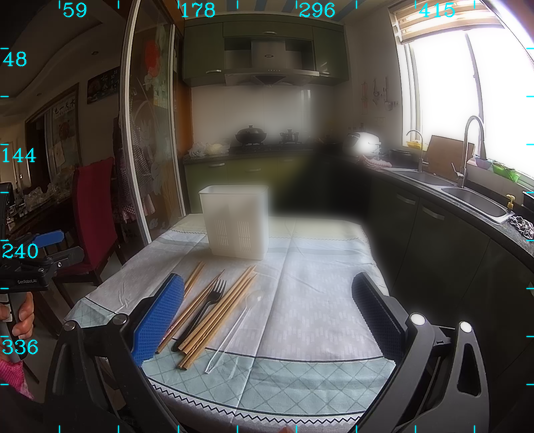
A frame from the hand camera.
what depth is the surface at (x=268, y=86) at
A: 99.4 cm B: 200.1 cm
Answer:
B
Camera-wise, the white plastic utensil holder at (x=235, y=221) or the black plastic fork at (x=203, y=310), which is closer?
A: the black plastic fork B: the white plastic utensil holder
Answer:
A
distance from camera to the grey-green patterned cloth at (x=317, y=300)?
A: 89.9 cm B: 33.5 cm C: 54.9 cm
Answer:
B
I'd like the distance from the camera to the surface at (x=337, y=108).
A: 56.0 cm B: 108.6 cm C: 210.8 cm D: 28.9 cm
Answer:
C
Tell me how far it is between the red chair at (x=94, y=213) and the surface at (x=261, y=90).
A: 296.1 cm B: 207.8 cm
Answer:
B
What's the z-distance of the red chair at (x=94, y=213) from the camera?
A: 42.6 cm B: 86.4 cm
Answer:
B
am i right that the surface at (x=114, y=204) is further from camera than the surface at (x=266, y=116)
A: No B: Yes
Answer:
A
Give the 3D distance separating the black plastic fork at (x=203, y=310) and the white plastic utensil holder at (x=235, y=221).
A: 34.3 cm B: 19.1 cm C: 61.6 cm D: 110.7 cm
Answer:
B
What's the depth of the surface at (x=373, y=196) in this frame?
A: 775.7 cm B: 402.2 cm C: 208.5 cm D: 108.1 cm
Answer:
D
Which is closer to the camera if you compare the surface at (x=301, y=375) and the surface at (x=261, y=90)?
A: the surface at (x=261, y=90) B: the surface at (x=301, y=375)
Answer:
B
